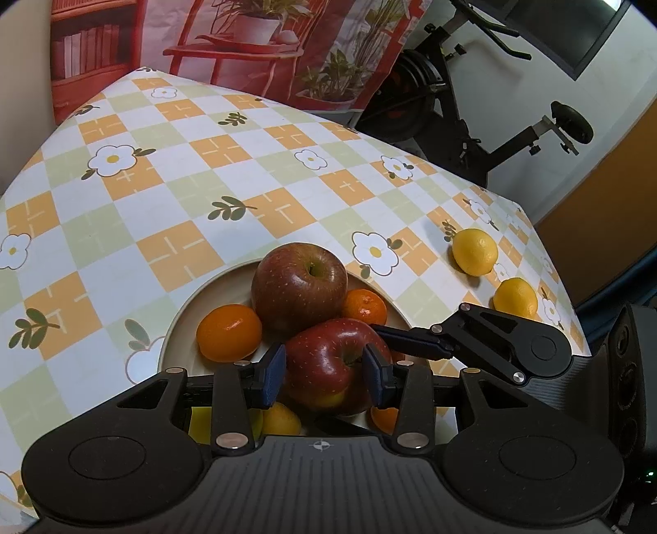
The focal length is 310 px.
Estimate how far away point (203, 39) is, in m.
0.539
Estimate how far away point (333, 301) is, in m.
0.191
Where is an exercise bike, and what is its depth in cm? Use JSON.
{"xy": [402, 112], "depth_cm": 122.8}
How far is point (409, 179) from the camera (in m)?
0.441
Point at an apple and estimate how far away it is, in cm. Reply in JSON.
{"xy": [299, 280], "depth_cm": 18.2}
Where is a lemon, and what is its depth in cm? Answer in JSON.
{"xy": [473, 247], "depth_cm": 33.2}
